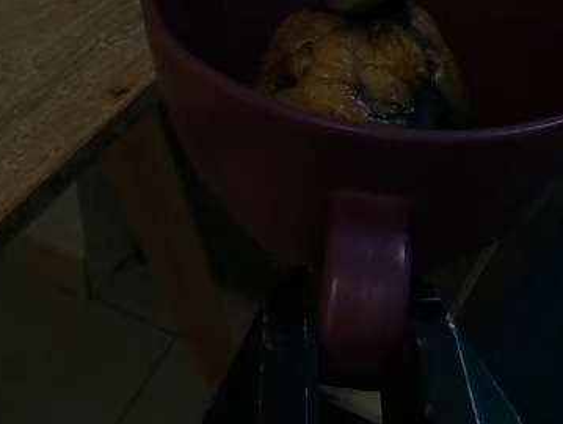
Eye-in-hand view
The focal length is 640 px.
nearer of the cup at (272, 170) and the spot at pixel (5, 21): the cup at (272, 170)
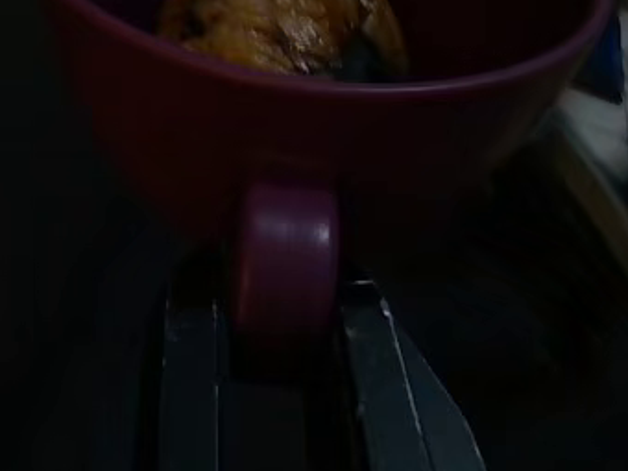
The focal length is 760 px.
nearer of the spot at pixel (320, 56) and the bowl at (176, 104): the bowl at (176, 104)
